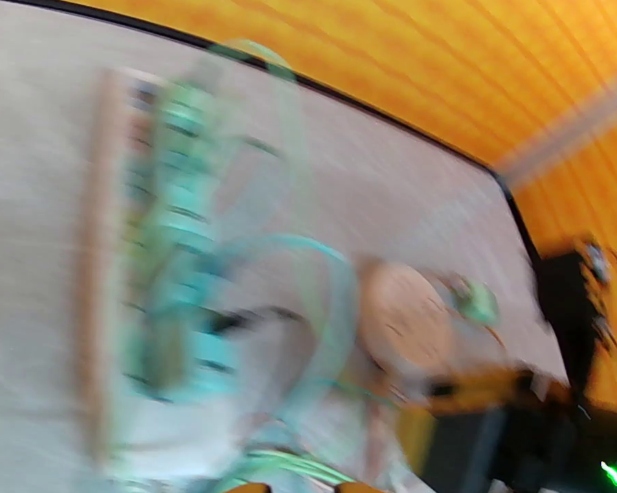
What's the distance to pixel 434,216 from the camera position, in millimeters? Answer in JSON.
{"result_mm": 576}

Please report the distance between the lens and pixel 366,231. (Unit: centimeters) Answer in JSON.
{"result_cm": 46.8}

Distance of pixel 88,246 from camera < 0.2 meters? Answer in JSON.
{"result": false}

